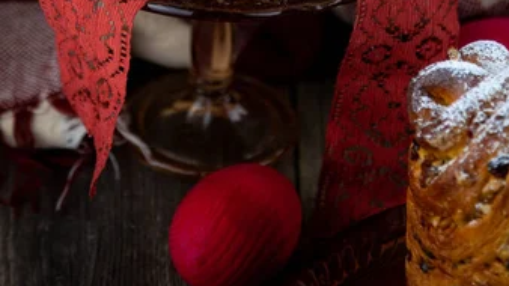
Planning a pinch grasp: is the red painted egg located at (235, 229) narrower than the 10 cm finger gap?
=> yes
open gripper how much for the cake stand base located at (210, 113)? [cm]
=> 7.7
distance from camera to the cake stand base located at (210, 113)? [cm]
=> 84.2
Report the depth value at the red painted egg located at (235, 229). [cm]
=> 69.1
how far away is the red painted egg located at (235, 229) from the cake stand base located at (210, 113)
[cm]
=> 15.4
